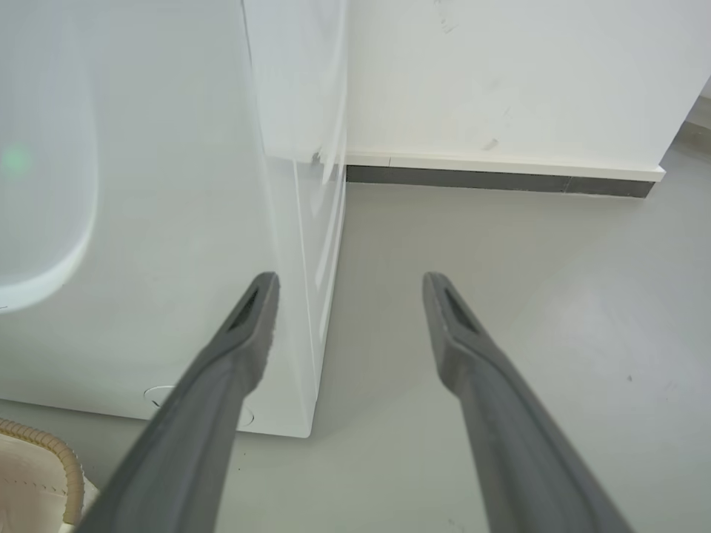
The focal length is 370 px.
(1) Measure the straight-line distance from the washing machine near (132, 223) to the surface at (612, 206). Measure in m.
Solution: About 0.940 metres, straight-line.
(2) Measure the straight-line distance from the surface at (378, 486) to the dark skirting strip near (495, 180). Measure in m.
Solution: About 0.676 metres, straight-line.
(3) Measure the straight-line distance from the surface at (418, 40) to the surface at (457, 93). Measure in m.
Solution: About 0.125 metres, straight-line.
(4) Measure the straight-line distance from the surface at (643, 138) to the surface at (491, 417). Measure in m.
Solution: About 0.919 metres, straight-line.
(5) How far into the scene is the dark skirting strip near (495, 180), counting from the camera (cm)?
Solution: Roughly 83.4 centimetres from the viewpoint.
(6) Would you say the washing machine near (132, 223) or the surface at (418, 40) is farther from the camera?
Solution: The farther one is the surface at (418, 40).
